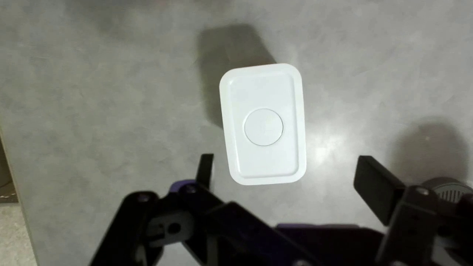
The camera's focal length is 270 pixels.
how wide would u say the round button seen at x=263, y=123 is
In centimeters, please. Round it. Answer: 5 cm
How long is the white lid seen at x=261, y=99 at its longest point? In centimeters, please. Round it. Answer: 16 cm
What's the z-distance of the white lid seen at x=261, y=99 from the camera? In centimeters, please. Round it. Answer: 35 cm
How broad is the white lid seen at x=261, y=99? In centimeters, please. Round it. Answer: 11 cm
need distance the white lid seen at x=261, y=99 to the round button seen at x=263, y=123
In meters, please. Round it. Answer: 0.03 m
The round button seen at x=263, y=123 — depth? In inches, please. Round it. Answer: 14 in
